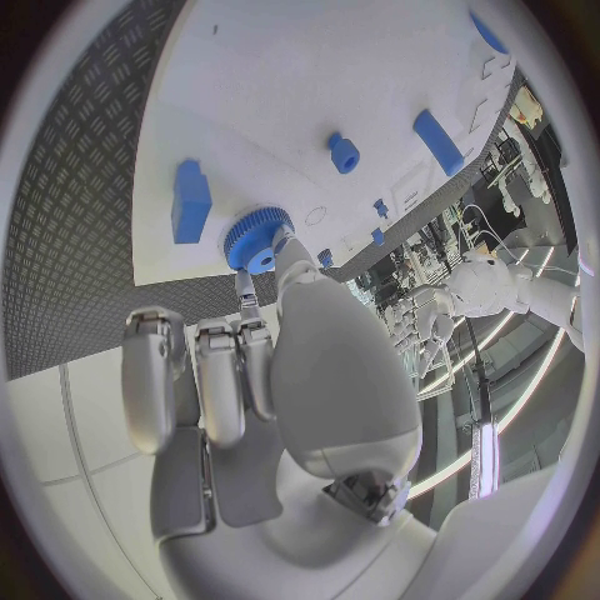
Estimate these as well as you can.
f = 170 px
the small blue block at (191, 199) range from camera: 5.4 centimeters.
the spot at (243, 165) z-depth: 7.5 centimeters.
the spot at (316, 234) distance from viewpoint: 19.4 centimeters.
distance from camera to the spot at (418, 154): 12.5 centimeters.
